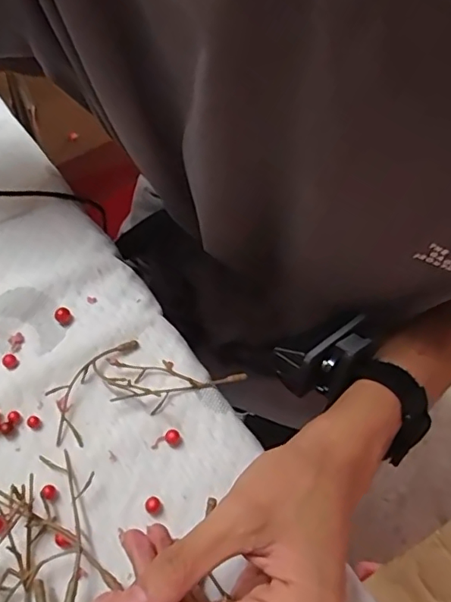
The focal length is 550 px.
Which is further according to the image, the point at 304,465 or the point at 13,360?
the point at 13,360

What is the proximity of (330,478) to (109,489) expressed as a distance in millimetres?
121

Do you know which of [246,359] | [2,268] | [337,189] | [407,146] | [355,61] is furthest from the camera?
[246,359]

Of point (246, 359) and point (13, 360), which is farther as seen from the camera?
point (246, 359)

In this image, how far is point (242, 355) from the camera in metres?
0.514

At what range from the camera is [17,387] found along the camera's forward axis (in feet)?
1.046

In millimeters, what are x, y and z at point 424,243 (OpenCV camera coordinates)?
(107, -31, 295)

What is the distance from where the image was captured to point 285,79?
0.763 ft

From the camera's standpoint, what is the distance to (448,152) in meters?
0.247

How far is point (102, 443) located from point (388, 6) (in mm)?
251

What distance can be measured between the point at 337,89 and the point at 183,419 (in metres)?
0.193

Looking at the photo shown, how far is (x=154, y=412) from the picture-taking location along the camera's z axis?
0.318 m

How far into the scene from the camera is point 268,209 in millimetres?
303

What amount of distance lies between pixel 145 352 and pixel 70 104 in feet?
1.376

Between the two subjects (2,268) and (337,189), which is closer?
(337,189)

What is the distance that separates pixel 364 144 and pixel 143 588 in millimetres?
213

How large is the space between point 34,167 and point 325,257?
0.244 metres

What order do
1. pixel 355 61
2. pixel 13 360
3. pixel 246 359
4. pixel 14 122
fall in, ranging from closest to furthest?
pixel 355 61
pixel 13 360
pixel 14 122
pixel 246 359

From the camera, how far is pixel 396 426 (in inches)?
12.05

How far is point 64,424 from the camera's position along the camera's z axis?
1.016 ft

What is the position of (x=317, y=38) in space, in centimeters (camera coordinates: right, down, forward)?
(3.6, -10.2, 21.6)

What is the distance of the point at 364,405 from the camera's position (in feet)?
0.968

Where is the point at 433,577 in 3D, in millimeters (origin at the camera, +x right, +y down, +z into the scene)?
(207, 275, 536)
